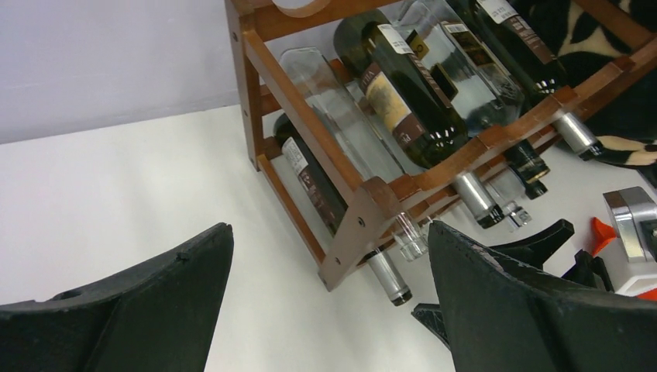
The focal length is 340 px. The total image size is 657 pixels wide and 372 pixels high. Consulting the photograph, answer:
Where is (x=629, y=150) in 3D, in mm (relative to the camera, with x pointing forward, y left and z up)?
(537, -480, 59)

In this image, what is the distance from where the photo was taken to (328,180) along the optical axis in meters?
0.425

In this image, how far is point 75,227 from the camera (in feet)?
1.414

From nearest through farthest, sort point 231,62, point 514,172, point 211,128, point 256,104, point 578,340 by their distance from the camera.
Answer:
point 578,340 < point 256,104 < point 514,172 < point 231,62 < point 211,128

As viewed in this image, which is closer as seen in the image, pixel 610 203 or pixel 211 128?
pixel 610 203

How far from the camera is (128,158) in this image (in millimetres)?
484

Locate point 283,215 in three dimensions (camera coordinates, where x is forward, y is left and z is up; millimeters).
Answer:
(479, 71, -41)

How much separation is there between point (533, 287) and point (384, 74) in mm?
334

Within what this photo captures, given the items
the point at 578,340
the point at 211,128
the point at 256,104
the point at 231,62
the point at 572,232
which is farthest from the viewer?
the point at 211,128

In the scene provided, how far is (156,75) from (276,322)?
1.228 feet

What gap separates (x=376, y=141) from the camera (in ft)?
1.283

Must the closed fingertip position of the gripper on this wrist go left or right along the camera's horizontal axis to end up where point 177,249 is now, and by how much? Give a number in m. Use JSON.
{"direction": "left", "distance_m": 0.049}

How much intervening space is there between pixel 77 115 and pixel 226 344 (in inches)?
15.25

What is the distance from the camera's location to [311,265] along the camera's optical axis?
0.452m

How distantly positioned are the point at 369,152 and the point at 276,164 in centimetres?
17.8

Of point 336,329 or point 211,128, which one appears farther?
point 211,128

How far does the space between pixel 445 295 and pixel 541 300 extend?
60 mm

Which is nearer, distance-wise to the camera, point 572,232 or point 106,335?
point 106,335

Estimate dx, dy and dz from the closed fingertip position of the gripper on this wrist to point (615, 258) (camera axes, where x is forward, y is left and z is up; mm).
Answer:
(86, -202, -32)

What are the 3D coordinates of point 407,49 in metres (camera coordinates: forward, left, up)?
(0.384, -0.085, 0.159)

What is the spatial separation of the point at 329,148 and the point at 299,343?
276mm

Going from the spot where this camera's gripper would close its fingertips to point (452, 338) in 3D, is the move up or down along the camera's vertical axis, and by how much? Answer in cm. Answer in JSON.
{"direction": "down", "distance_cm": 3.5}

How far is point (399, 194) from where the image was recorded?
0.219m

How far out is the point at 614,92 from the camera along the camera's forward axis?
42.9 cm

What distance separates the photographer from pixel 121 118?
1.666ft

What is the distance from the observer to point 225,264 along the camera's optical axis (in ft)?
0.448

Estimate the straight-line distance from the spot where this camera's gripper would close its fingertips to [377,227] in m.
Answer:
0.082
